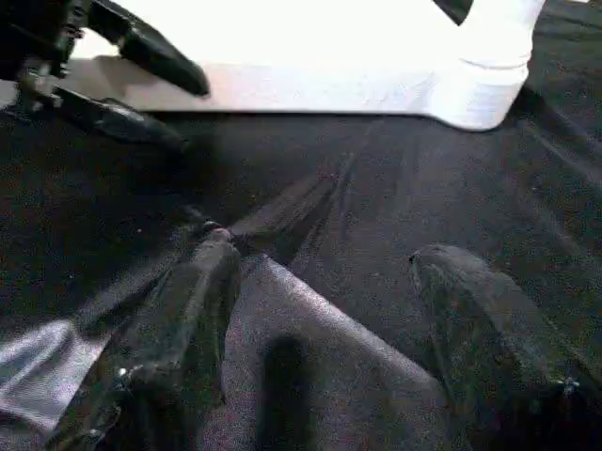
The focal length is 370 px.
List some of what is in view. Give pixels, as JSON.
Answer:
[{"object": "corner socket", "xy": [488, 84]}]

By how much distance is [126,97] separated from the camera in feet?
0.715
